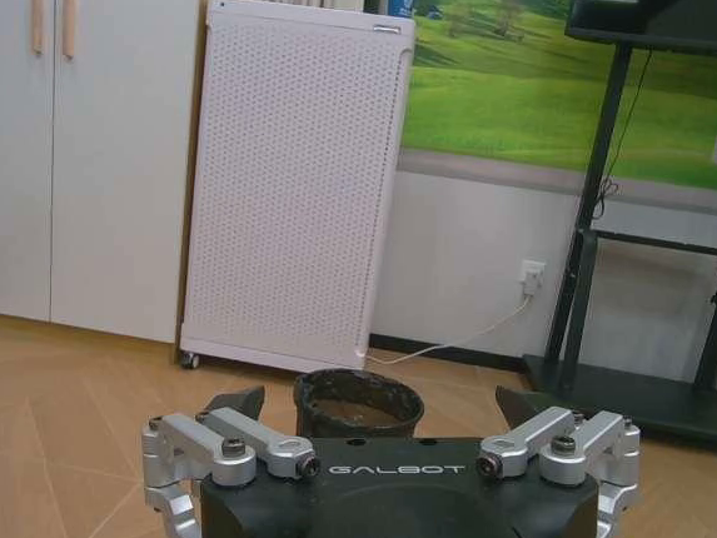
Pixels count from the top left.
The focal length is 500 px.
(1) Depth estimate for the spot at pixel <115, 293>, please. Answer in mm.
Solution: 1474 mm
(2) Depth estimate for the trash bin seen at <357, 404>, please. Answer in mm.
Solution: 999 mm
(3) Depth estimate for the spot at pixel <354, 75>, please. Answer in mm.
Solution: 1312 mm
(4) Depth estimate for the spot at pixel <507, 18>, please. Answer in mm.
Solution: 1706 mm
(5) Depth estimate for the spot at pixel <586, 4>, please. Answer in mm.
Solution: 1454 mm
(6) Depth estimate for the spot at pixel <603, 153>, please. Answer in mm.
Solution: 1626 mm
